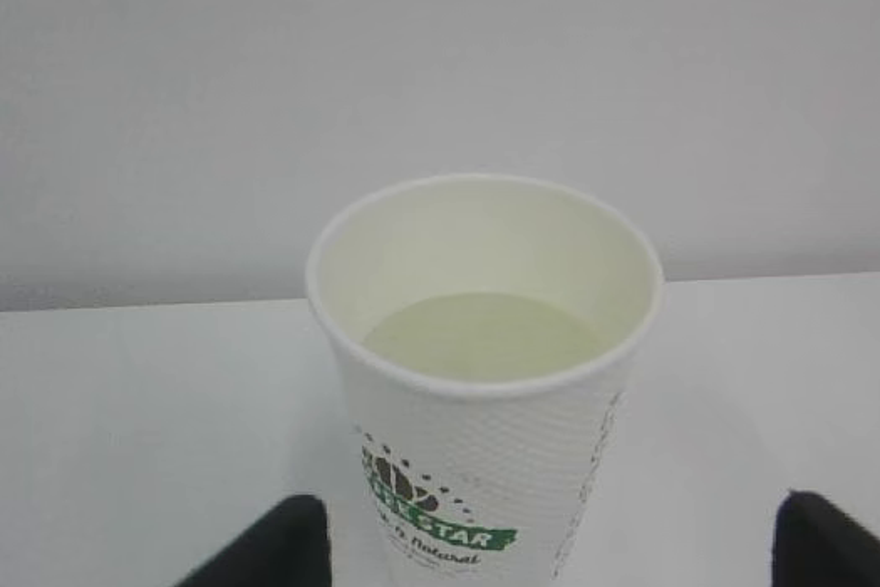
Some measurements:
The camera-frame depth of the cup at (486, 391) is 16.5 cm.
